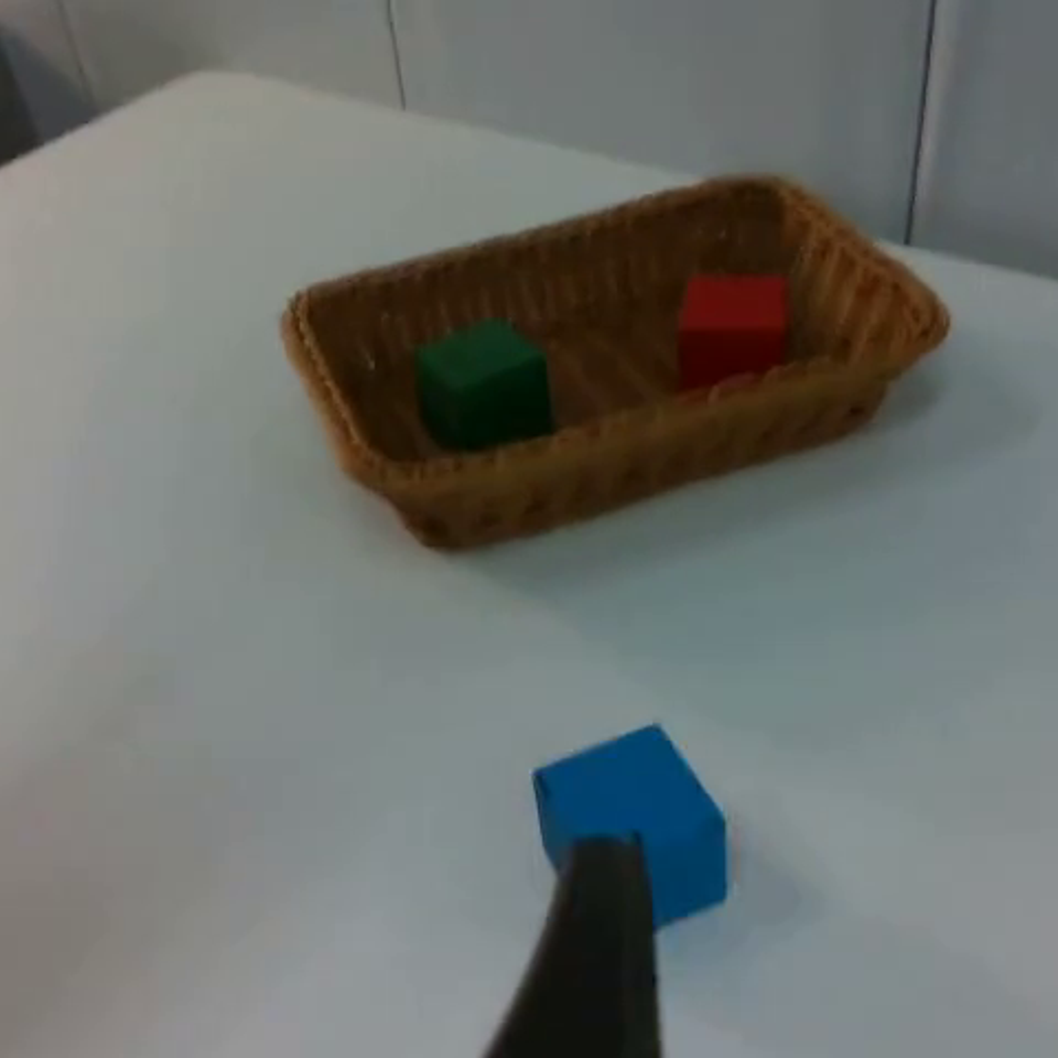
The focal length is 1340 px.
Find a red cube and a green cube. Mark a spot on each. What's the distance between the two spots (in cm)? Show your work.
Red cube: pixel (735, 314), depth ≈ 64.5 cm
Green cube: pixel (483, 380), depth ≈ 61.9 cm
Offset across the image ≈ 12.5 cm
Depth offset = 64.5 − 61.9 = 2.6 cm
Straight-line distance = √(offset across the image² + depth offset²) = √(12.5² + 2.6²) = 12.8 cm
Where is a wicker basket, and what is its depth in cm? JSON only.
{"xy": [591, 285], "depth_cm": 73.3}
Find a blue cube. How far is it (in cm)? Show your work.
Pixel: (627, 787)
Edge pixels: (599, 746), (669, 920)
Size in pixels = √((669 − 599)² + (920 − 746)²) = 188 px
Real size ≈ 6.3 cm
Depth = focal length × real size / size in pixels = 1340 × 6.3 / 188 = 44.9 cm
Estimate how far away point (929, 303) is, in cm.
63.0
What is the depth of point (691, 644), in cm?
56.5
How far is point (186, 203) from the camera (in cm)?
92.8
